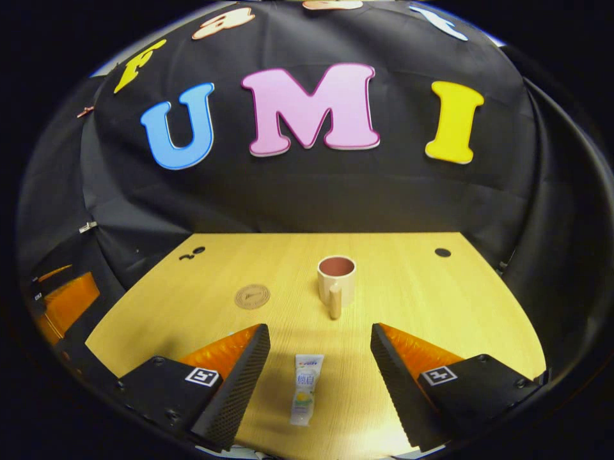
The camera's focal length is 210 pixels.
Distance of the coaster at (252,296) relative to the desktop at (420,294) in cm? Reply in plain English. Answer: Looks like 39.7 cm.
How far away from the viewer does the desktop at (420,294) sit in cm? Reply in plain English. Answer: Looks like 38.7 cm.
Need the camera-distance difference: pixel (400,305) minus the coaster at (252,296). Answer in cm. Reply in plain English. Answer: I'd say -10.0 cm.
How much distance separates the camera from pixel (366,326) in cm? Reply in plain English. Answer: Approximately 33.7 cm.
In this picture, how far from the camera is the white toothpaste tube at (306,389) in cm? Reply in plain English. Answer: I'd estimate 22.1 cm.
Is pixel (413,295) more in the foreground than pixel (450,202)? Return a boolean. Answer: true
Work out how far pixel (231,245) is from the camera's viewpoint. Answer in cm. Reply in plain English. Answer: Depth: 76.4 cm.
